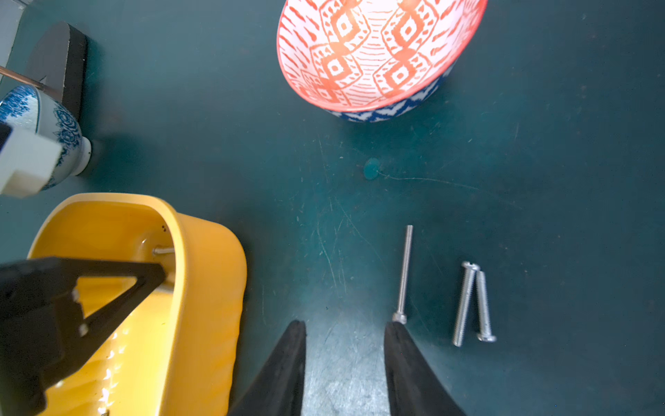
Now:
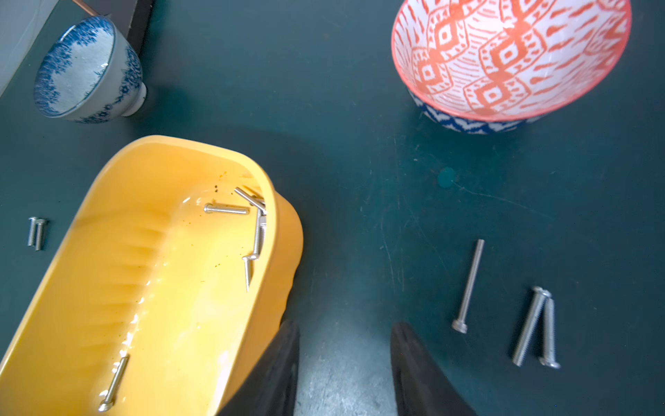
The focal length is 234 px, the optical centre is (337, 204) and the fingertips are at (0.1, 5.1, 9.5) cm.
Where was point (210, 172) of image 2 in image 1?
[149, 216]
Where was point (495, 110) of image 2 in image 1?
[403, 90]
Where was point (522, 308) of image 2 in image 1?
[457, 286]
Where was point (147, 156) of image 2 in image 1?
[74, 216]
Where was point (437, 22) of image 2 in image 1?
[332, 15]
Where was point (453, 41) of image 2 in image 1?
[355, 30]
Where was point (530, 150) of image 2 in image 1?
[446, 123]
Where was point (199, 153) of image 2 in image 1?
[119, 203]
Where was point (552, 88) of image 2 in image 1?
[447, 56]
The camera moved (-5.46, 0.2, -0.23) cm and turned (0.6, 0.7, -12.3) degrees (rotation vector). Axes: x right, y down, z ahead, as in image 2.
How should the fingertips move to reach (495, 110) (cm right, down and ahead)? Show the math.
In image 1: (403, 90)
Lens distortion: small
With the camera's turn undone = (403, 90) rotated by (-0.6, -0.7, 12.3) degrees = (422, 110)
Disparity in x = 422 − 495 = -73 px
Pixels from centre = 422 − 337 = 85 px
Depth = (focal length × move right − pixels from centre × move ahead) ÷ disparity = (234 × (-5.46) − 85 × (-0.23)) ÷ (-73) = (-1277.64 − (-19.55)) ÷ (-73) = -1258.09 ÷ (-73) = 17.2 cm
Right of the camera ≈ 11.6 cm
Down from the camera ≈ -6.5 cm
From the fingertips = (right, down, depth) − fingertips = (11.6, -6.5, 17.2) − (0.1, 5.1, 9.5) = (11.5, -11.6, 7.7) cm
Between the fingers? no
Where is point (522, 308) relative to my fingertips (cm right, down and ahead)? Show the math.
In image 1: (457, 286)
Lens distortion: small
With the camera's turn undone = (457, 286) rotated by (-0.6, -0.7, 12.3) degrees = (434, 312)
Disparity in x = 434 − 522 = -88 px
Pixels from centre = 434 − 337 = 97 px
Depth = (focal length × move right − pixels from centre × move ahead) ÷ disparity = (234 × (-5.46) − 97 × (-0.23)) ÷ (-88) = (-1277.64 − (-22.31)) ÷ (-88) = -1255.33 ÷ (-88) = 14.3 cm
Right of the camera ≈ 11.4 cm
Down from the camera ≈ 6.0 cm
From the fingertips = (right, down, depth) − fingertips = (11.4, 6.0, 14.3) − (0.1, 5.1, 9.5) = (11.3, 0.9, 4.8) cm
Between the fingers? no
